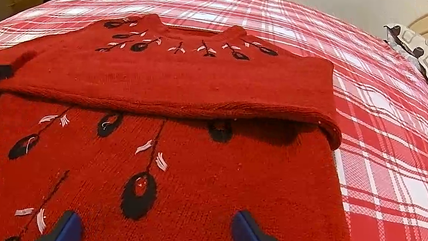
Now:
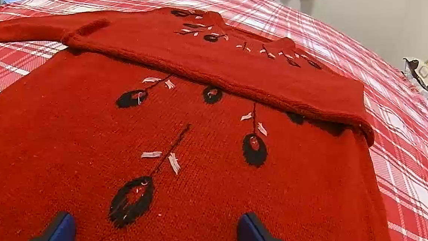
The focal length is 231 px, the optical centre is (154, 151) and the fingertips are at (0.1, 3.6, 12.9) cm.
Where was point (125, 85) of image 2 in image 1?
[22, 130]
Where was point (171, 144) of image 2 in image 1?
[43, 198]
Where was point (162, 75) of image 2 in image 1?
[62, 109]
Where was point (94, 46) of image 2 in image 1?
[8, 87]
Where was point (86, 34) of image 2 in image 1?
[9, 72]
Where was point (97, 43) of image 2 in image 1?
[12, 83]
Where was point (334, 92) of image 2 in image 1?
[290, 82]
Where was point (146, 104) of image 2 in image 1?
[32, 151]
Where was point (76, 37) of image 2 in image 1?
out of view
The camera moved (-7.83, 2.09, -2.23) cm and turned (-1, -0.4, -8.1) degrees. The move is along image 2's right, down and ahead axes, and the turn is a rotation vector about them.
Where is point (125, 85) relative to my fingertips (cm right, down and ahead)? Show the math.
In image 1: (22, 130)
Lens distortion: too large to triangulate
Estimated depth: about 18.8 cm
Right of the camera: about -2.5 cm
Down from the camera: about -5.5 cm
Offset = (right, down, depth) - fingertips = (-2.5, -5.5, 18.8) - (0.1, 3.6, 12.9) = (-2.6, -9.1, 5.9) cm
Would closing now pinch that exact spot? no
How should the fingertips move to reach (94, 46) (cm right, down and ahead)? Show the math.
In image 1: (8, 87)
Lens distortion: too large to triangulate
Estimated depth: about 22.8 cm
Right of the camera: about -6.7 cm
Down from the camera: about -11.5 cm
Offset = (right, down, depth) - fingertips = (-6.7, -11.5, 22.8) - (0.1, 3.6, 12.9) = (-6.8, -15.1, 9.9) cm
Would closing now pinch that exact spot? no
